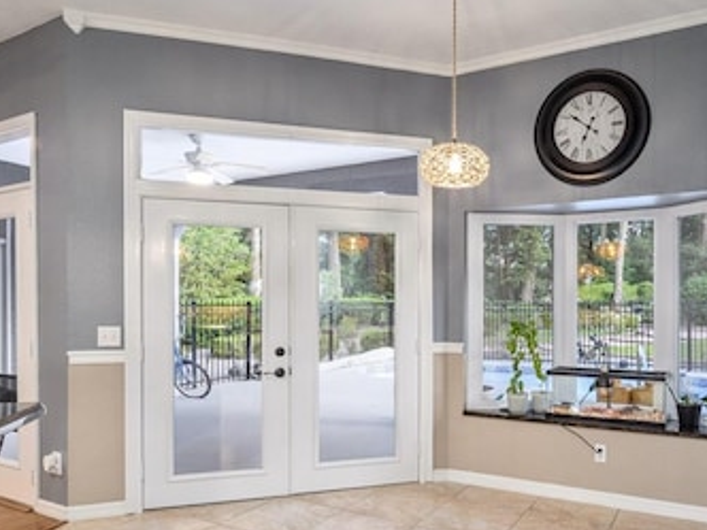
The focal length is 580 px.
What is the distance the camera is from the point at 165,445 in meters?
3.88

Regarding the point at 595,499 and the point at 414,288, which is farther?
the point at 414,288

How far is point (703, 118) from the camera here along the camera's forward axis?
3.20 meters

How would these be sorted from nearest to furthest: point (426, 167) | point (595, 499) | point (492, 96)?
point (426, 167)
point (595, 499)
point (492, 96)

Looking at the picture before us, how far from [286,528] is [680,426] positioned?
2.48 m

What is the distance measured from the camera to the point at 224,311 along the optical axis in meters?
4.01

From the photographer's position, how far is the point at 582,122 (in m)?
3.67

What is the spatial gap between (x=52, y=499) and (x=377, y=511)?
2021mm

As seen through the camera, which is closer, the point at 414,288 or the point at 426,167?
the point at 426,167

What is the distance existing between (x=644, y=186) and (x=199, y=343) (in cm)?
303

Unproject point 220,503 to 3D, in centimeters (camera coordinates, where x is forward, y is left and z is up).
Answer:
(386, 84, -157)

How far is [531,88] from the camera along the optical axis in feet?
12.8

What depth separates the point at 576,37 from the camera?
366 centimetres

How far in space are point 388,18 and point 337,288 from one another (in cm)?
176

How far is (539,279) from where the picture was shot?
159 inches

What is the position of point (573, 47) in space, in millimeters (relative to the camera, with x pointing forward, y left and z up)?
(3714, -1466, 1422)

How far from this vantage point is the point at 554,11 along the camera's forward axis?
3.39 meters

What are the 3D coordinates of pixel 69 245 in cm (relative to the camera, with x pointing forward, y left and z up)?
(388, 167, 10)

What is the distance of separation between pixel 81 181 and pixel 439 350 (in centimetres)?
252

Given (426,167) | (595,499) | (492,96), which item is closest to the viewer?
(426,167)

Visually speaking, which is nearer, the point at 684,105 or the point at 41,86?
the point at 684,105

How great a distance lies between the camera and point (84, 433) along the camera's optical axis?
3800mm

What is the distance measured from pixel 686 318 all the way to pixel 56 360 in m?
3.99
